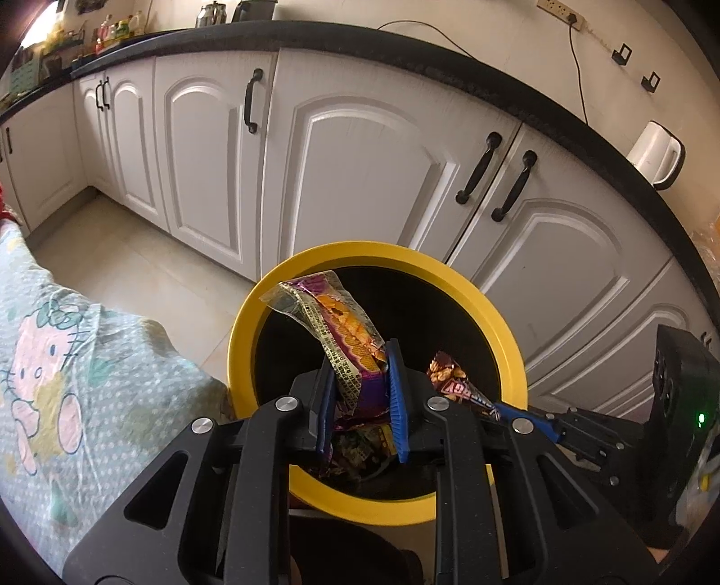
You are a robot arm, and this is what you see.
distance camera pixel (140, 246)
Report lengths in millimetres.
Pixel (140, 246) sits about 828 millimetres away.
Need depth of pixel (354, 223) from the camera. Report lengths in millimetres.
I'd estimate 506 millimetres.
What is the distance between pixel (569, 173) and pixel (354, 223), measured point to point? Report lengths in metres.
Straight line: 0.386 metres.
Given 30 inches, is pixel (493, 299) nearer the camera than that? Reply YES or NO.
YES
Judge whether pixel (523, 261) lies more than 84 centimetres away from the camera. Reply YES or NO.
NO
